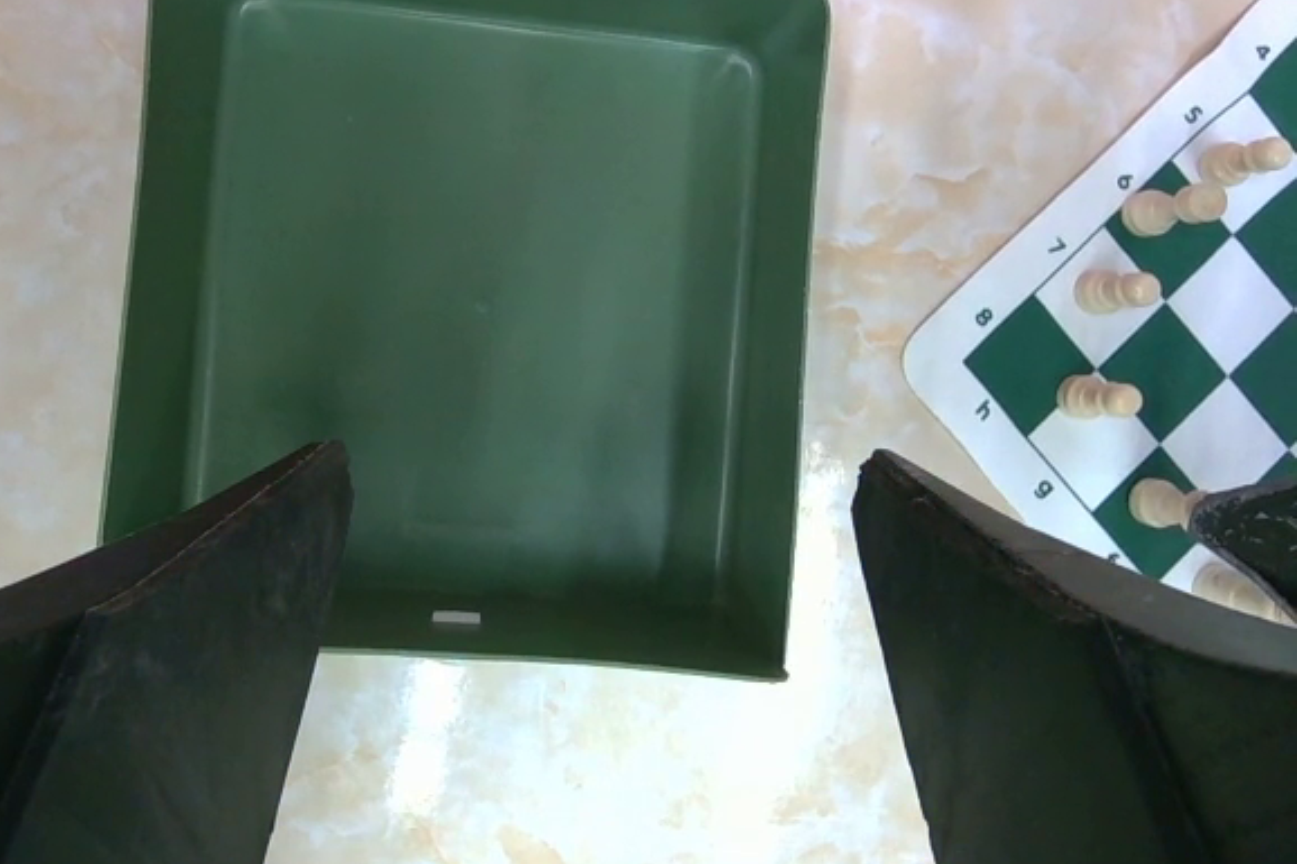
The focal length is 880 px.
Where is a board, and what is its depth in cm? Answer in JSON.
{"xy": [1210, 357], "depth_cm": 31.9}
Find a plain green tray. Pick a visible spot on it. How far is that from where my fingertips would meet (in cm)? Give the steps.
Where the fingertips would meet: at (596, 473), depth ≈ 14.9 cm
Plain green tray: at (476, 196), depth ≈ 29.1 cm
Forward = object depth - fingertip depth = 29.1 - 14.9 = 14.2 cm
Right of the fingertips ≈ -3.9 cm
Down from the fingertips ≈ -7.4 cm
Distance = sqrt(forward^2 + right^2 + down^2) = sqrt(14.2^2 + (-3.9)^2 + (-7.4)^2) = 16.5 cm
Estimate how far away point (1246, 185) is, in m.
0.321
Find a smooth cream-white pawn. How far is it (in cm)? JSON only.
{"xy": [1150, 212], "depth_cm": 30.7}
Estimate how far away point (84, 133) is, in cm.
27.8
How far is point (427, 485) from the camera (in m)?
0.289
